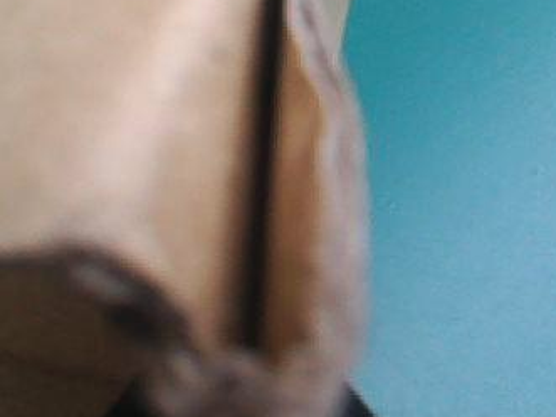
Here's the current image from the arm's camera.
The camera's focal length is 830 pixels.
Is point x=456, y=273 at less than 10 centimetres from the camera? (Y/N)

N.

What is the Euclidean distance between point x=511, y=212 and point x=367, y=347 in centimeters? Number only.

6.0

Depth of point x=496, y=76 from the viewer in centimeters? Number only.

26.7

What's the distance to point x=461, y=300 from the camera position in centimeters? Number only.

24.0

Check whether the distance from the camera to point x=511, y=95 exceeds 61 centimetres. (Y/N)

N.

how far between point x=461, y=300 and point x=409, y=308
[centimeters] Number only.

1.5

